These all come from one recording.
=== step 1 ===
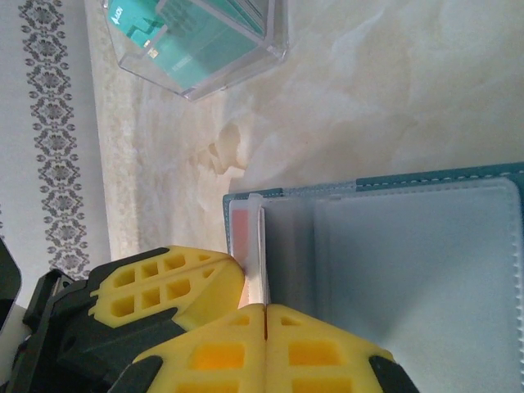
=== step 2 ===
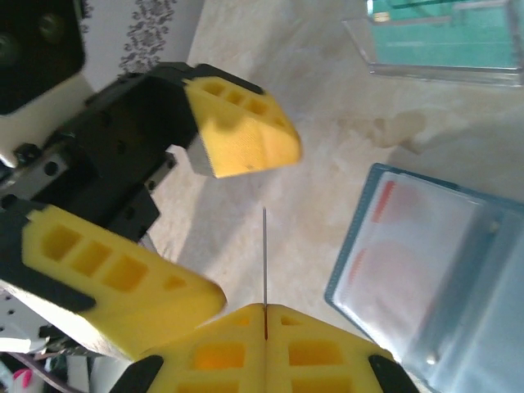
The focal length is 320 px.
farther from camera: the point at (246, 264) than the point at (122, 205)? Yes
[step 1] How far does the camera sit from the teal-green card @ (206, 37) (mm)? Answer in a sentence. The teal-green card @ (206, 37) is at a depth of 141 mm.
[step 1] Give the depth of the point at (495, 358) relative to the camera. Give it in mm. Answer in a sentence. In camera coordinates, the point at (495, 358) has a depth of 71 mm.
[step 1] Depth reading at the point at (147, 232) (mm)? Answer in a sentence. From the lens, the point at (147, 232) is about 361 mm away.
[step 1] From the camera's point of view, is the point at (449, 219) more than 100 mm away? No
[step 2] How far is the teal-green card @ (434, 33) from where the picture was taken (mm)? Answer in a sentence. The z-distance from the camera to the teal-green card @ (434, 33) is 174 mm.
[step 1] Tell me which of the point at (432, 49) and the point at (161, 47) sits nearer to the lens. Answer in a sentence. Comparing the point at (432, 49) with the point at (161, 47), the nearer to the camera is the point at (432, 49).
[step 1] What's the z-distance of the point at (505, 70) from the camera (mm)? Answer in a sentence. The distance between the lens and the point at (505, 70) is 71 mm.
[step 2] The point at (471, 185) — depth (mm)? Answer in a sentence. From where the picture was taken, the point at (471, 185) is about 170 mm away.
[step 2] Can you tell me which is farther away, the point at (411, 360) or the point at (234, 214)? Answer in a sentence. Of the pair the point at (411, 360) and the point at (234, 214), the one farther out is the point at (234, 214).
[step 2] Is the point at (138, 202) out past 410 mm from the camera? No
